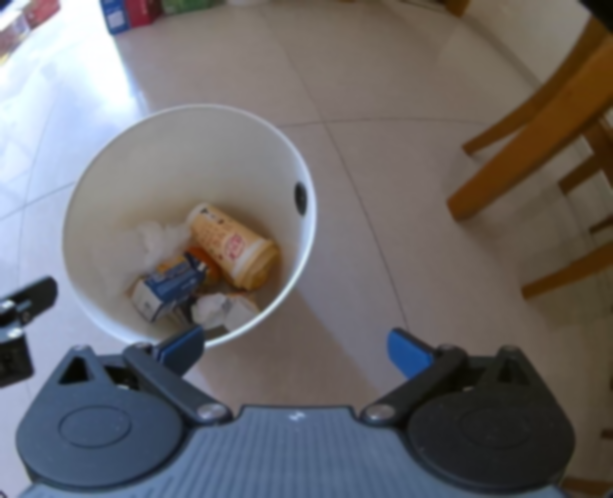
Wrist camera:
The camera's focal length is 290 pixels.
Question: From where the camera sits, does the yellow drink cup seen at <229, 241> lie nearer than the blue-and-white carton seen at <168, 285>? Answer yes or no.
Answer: no

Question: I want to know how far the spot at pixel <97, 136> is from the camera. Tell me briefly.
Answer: 44.6 centimetres, roughly.

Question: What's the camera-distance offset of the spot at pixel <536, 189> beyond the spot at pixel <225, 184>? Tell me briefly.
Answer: Estimated 34.0 centimetres.

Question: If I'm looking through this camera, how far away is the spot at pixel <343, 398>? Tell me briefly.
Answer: About 42.4 centimetres.

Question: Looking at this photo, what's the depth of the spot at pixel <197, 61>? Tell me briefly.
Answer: 61.9 centimetres from the camera.

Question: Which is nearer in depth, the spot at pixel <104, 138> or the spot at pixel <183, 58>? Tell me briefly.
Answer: the spot at pixel <104, 138>

